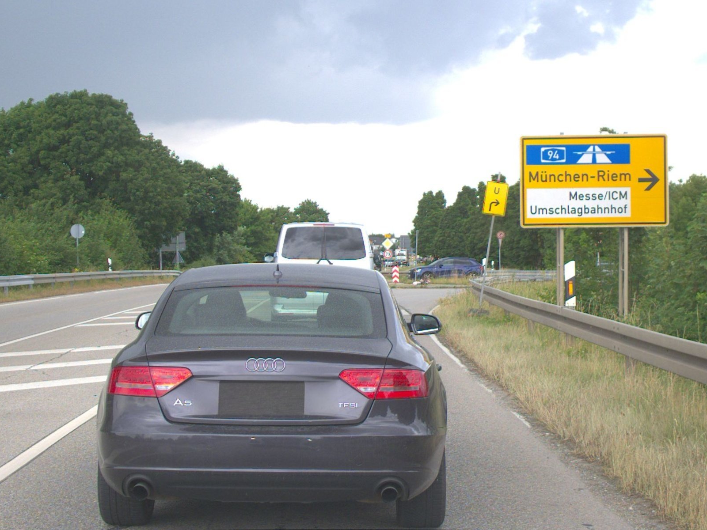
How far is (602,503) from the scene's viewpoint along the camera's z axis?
9.12m

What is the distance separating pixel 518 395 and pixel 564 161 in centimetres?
1002

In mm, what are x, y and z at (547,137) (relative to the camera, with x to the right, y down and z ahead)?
(3165, -2076, 24808)

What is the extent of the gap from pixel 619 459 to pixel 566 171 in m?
14.8

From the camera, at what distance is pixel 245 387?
704 centimetres

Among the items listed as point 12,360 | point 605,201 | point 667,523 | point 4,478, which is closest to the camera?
point 667,523

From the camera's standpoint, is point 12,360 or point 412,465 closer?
point 412,465

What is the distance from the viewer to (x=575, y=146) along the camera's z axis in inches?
974

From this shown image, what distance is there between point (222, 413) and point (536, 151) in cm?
1831

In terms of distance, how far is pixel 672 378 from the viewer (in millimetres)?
13122

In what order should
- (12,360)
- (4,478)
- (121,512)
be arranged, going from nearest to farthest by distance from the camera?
(121,512) → (4,478) → (12,360)

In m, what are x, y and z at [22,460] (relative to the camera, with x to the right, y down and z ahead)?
(-2.32, 1.36, 10.58)

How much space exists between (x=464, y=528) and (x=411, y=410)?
4.07 feet

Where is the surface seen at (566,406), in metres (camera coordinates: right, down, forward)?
(1.83, 1.21, 13.05)

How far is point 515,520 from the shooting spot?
27.8 ft

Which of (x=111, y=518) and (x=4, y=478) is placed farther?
(x=4, y=478)

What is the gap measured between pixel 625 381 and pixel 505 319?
12315 mm

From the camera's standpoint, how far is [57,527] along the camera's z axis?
26.4 ft

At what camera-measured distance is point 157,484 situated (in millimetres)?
6928

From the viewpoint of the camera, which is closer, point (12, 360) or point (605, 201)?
point (12, 360)

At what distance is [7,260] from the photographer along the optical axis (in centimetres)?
5041

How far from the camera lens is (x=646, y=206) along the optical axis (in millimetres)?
24684

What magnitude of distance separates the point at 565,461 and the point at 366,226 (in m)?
15.5
